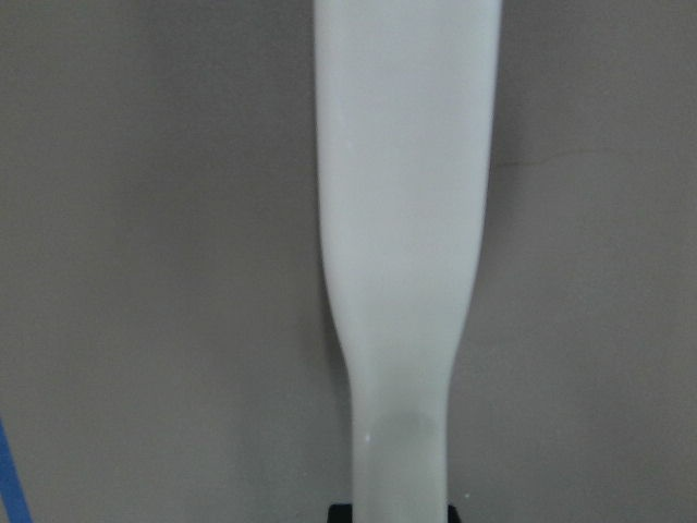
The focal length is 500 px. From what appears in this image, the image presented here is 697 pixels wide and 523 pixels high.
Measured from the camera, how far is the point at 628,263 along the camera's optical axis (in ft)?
0.617

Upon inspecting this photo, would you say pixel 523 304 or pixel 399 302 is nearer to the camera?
pixel 399 302

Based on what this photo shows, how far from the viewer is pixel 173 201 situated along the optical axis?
17.9 centimetres

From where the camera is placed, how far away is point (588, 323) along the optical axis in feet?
0.642

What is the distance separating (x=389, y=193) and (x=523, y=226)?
5.9 cm

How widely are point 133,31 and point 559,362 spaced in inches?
7.67

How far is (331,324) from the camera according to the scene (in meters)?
0.195

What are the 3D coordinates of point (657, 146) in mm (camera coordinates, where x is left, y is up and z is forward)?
(-107, 39, 175)

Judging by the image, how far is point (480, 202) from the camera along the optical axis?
0.537 ft

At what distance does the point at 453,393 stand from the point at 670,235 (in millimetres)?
101

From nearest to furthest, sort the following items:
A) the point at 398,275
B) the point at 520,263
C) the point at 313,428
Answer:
the point at 398,275, the point at 520,263, the point at 313,428

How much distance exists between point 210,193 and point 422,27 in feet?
0.291

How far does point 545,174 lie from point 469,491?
140 mm

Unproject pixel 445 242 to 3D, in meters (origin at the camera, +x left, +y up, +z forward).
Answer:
(-0.030, 0.006, 0.159)

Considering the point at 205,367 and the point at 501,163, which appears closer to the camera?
the point at 501,163

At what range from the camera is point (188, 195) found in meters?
0.178

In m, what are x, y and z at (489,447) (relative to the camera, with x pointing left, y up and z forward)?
(-0.059, -0.079, 0.213)

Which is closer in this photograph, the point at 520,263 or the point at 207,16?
the point at 207,16

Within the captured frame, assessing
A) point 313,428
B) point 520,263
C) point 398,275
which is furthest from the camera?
point 313,428

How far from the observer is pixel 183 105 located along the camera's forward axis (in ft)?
0.553

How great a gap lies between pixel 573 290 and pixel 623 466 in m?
0.089

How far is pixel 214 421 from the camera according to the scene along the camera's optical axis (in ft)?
0.683

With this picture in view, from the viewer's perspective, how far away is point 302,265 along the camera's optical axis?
0.187 metres
